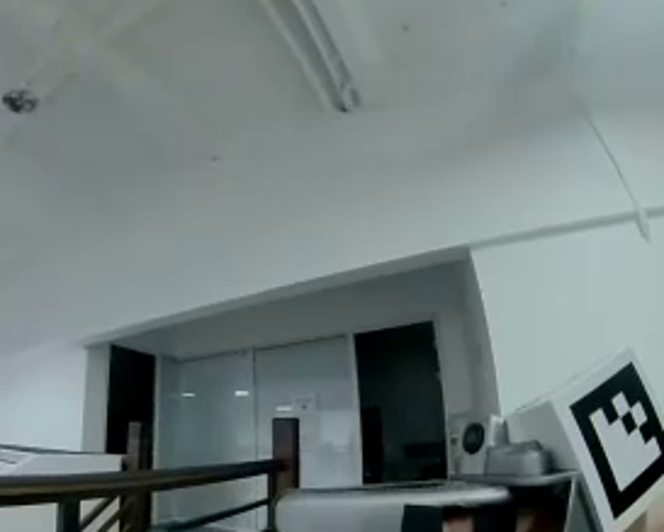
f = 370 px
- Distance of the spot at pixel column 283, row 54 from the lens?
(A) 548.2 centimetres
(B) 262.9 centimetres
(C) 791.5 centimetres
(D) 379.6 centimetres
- B
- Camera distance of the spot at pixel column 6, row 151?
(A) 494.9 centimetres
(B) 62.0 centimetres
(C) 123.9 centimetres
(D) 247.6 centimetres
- D
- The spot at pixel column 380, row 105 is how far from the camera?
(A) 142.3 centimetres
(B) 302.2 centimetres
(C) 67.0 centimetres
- B
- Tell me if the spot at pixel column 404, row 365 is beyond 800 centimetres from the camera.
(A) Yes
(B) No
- B
